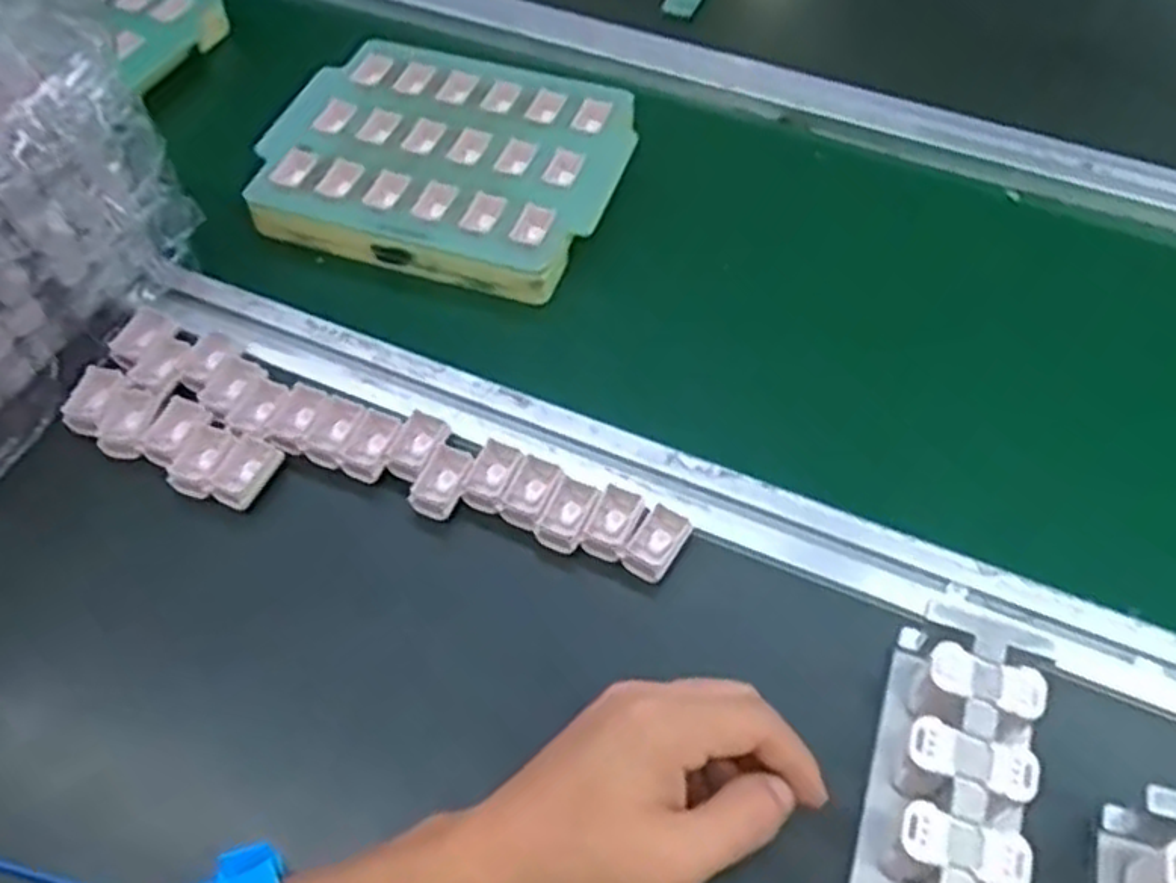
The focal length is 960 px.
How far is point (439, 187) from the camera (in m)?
0.603
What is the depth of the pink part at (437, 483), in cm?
47.7
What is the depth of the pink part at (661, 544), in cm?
45.8
